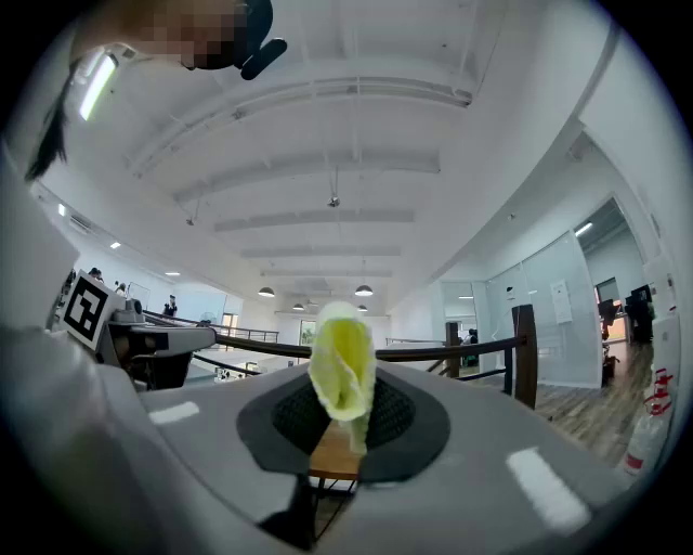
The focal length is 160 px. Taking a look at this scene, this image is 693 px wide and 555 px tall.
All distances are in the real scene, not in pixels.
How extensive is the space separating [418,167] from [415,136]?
0.54 meters

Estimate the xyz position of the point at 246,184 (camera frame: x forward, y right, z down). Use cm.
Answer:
(296.4, -213.9, -203.1)

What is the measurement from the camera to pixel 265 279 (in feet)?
23.45

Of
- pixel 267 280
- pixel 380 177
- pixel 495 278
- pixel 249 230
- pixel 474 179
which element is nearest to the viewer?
pixel 474 179

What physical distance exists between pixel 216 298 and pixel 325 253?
580.9 centimetres

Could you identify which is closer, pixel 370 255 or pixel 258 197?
pixel 258 197

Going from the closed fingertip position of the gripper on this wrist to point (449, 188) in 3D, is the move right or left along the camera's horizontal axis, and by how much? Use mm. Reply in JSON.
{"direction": "right", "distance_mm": 1649}

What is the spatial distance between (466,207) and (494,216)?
21.90 inches

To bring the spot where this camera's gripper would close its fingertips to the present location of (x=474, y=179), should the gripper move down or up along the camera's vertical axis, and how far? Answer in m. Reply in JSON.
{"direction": "up", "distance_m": 1.278}

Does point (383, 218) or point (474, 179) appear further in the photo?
point (383, 218)

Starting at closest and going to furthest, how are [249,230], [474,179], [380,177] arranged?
[474,179]
[380,177]
[249,230]

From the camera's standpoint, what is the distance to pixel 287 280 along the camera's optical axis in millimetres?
7111

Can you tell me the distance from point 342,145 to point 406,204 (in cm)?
194.7

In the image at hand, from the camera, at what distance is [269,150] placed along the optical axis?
228.0 centimetres

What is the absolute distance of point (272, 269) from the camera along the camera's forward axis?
6579 mm

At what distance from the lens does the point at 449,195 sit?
215.9 cm

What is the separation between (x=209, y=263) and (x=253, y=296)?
2332 mm

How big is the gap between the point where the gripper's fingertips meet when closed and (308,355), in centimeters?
112.0

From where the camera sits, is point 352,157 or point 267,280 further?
point 267,280

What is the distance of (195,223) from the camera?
4120mm

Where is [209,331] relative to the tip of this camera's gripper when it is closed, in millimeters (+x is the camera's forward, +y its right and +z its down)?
(61, -164, 13)

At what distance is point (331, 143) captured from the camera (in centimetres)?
223.1

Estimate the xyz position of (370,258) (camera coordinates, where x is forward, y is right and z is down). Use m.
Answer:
(5.462, 0.861, -0.676)

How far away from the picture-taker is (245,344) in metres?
1.13

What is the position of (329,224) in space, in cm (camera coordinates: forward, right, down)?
(419.4, -40.9, -141.3)

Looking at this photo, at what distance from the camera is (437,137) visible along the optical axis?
1.89 metres

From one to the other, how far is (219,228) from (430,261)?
19.356ft
